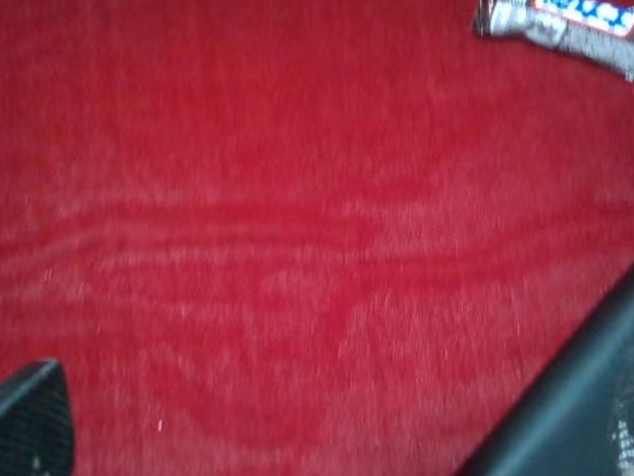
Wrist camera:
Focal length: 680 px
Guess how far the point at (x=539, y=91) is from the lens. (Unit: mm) Around 412 mm.
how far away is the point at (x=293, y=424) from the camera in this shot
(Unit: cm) Around 36.4 cm.
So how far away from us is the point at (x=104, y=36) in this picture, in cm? Around 42.4 cm.
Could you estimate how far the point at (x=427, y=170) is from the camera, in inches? Around 15.8 in.
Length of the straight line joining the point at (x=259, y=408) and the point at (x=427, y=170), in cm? Around 16.7 cm.
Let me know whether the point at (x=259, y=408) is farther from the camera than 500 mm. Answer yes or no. No.
